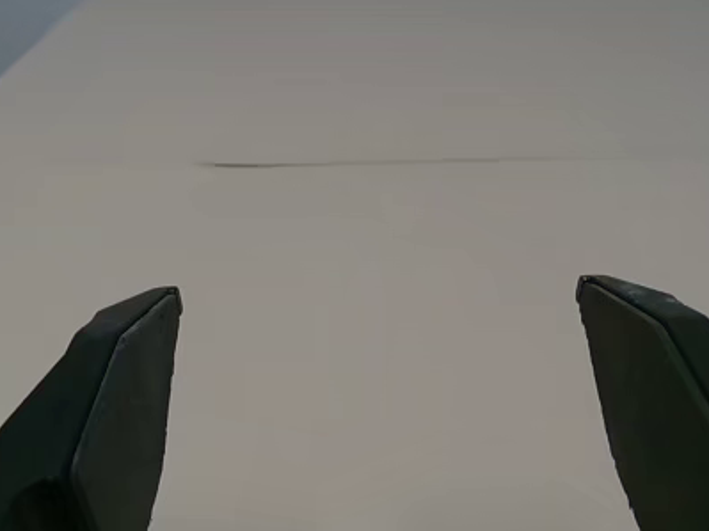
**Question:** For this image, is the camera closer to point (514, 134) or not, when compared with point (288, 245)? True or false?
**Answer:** False

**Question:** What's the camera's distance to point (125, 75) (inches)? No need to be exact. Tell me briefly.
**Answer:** Roughly 23 in from the viewpoint.

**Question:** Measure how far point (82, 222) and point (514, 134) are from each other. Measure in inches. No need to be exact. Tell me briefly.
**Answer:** Around 11 in, point to point.

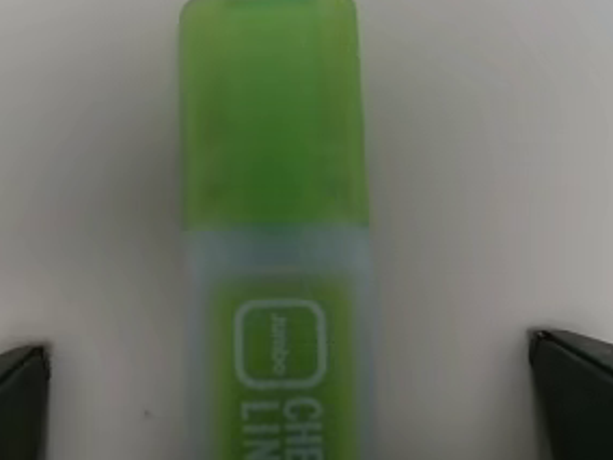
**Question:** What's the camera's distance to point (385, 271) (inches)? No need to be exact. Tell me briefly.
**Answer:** Roughly 5 in from the viewpoint.

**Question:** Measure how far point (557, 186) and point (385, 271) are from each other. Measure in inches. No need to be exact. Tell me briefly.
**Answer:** Around 1 in, point to point.

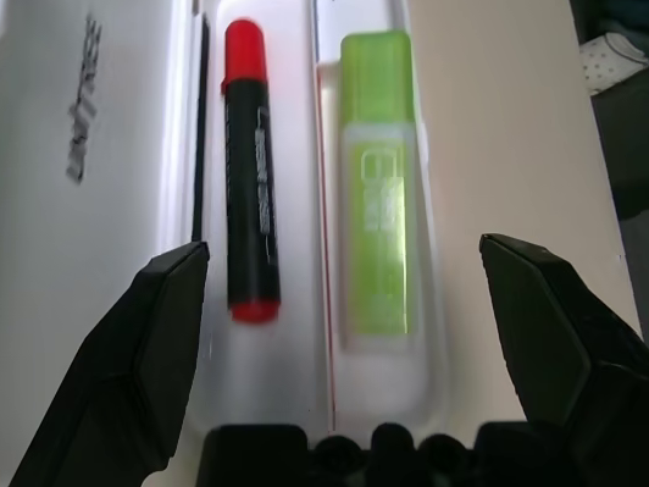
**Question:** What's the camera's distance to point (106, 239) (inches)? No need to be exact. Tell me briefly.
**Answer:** Roughly 5 in from the viewpoint.

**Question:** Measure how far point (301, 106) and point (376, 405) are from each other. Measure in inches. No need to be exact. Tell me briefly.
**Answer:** Around 5 in, point to point.

